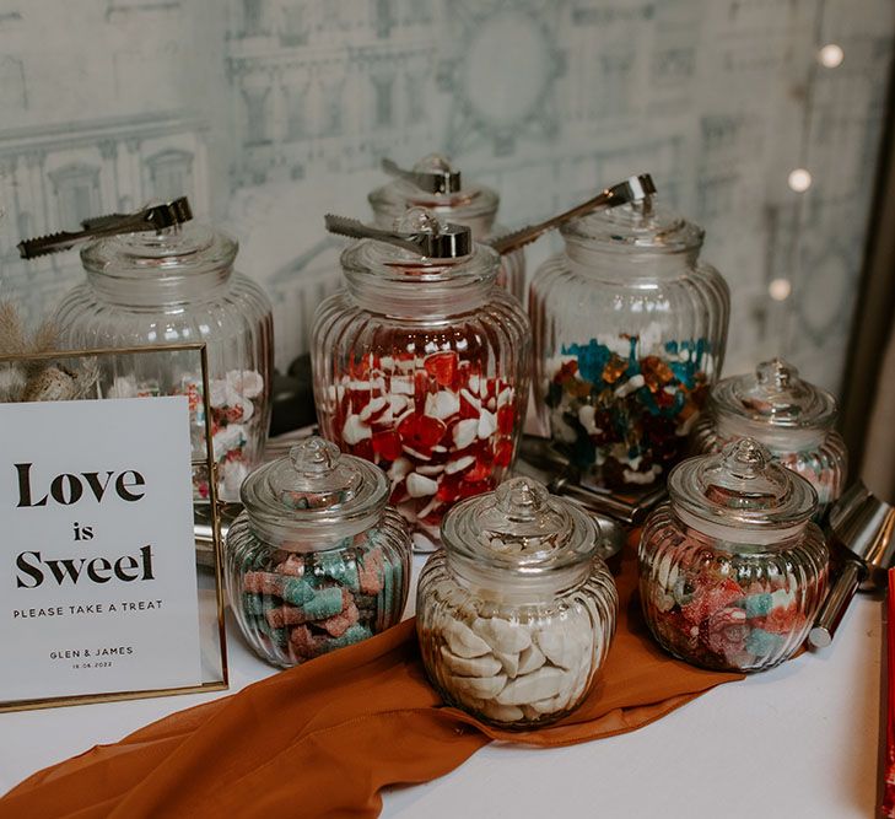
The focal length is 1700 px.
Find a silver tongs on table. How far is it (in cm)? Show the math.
Position in the image: (111, 227)
Edge pixels: (19, 251), (189, 208)
Apparent span = sqrt((189 - 19)^2 + (251 - 208)^2) = 175 px
True span ≈ 13.1 cm
Distance from the camera = focal length * true span / apparent span = 1700 * 13.1 / 175 = 127.3 cm
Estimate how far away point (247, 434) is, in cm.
133.9
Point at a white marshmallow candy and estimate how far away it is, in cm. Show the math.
Position in the image: (470, 664)
Edge pixels: (443, 658), (500, 668)
Apparent span = sqrt((500 - 443)^2 + (668 - 658)^2) = 58 px
True span ≈ 3.7 cm
Distance from the camera = focal length * true span / apparent span = 1700 * 3.7 / 58 = 108.4 cm
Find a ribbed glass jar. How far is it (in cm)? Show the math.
Position in the image: (422, 373)
Edge pixels: (408, 211), (432, 548)
Apparent span = sqrt((432 - 408)^2 + (548 - 211)^2) = 338 px
True span ≈ 25.5 cm
Distance from the camera = focal length * true span / apparent span = 1700 * 25.5 / 338 = 128.3 cm
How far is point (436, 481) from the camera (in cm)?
129.6
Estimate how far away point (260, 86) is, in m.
1.500
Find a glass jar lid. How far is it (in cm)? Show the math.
Position in the image: (519, 531)
Edge pixels: (441, 527), (597, 535)
Apparent span = sqrt((597 - 441)^2 + (535 - 527)^2) = 156 px
True span ≈ 10.3 cm
Distance from the camera = focal length * true span / apparent span = 1700 * 10.3 / 156 = 112.2 cm
